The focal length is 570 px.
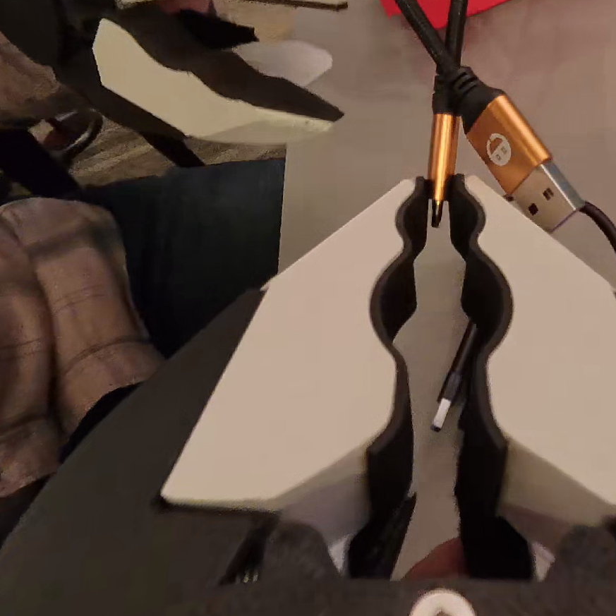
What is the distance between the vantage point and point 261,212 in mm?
460

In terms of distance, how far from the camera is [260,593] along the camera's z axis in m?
0.058

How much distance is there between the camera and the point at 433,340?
28.2 cm

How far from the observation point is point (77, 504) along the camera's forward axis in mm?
74
